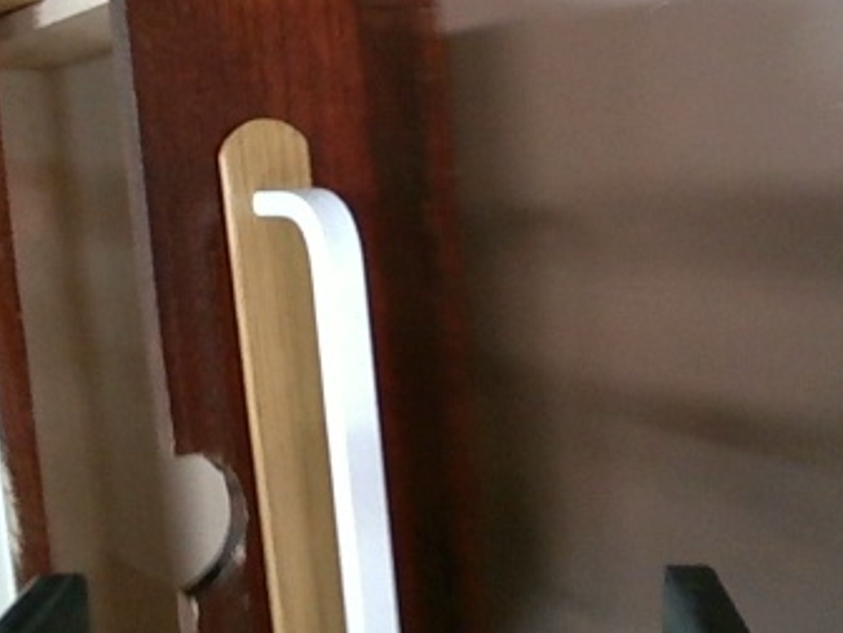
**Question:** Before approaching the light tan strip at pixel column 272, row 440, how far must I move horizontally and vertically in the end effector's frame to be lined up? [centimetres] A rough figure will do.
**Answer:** Move the gripper 3 centimetres to the left and 3 centimetres down.

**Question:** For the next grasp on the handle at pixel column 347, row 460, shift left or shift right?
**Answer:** My answer: left.

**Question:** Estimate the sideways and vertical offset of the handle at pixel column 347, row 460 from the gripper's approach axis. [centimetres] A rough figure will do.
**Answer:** The in-plane displacement from the gripper axis to the handle at pixel column 347, row 460 amounts to 1 centimetre to the left and 3 centimetres down.

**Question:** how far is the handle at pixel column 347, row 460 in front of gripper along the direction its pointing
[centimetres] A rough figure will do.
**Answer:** 9 centimetres forward.

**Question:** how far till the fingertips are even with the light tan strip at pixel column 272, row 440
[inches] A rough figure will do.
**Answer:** Still 4 inches.

